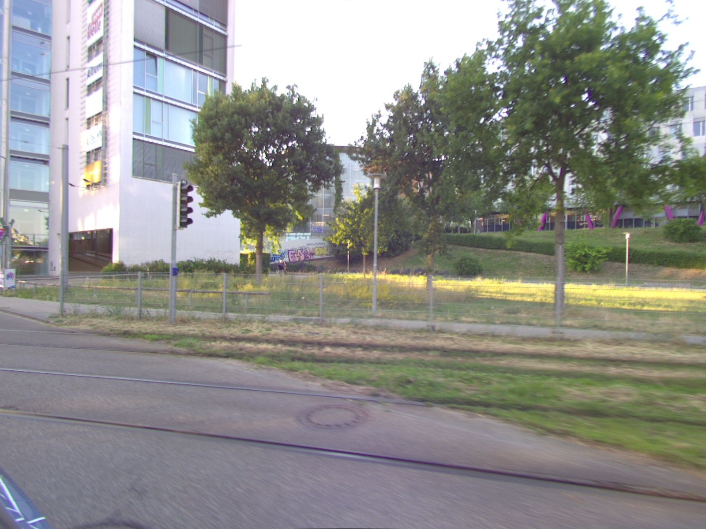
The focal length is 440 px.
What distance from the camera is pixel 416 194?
19.0m

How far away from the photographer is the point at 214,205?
80.5ft

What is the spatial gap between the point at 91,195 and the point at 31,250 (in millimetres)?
10189

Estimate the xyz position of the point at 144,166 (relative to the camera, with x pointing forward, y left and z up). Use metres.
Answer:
(31.37, 14.92, 6.83)

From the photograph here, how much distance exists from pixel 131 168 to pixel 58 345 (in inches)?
968

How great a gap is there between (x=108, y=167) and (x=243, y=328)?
1026 inches

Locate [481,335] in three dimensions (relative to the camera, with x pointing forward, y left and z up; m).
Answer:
(9.24, -2.68, -1.45)

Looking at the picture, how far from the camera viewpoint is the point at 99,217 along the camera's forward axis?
3084 cm

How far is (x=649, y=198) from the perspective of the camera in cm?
1362

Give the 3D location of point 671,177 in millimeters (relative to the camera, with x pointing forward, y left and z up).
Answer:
(12723, -9167, 2426)

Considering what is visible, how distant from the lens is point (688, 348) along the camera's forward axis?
786 centimetres

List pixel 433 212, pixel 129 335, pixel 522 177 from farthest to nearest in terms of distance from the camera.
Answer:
pixel 433 212
pixel 522 177
pixel 129 335

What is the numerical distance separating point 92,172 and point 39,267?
47.9 ft

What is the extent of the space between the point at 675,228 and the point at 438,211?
132ft

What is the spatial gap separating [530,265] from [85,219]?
42945 millimetres

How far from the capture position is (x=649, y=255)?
1681 inches

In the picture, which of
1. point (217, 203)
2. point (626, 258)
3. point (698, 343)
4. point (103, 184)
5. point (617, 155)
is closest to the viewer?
point (698, 343)

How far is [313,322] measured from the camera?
10601 mm

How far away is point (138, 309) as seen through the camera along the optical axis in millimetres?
14282

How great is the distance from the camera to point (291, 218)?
72.4ft

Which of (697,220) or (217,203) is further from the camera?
(697,220)

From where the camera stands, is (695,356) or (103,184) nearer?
(695,356)

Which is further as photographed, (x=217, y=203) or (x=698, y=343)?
(x=217, y=203)
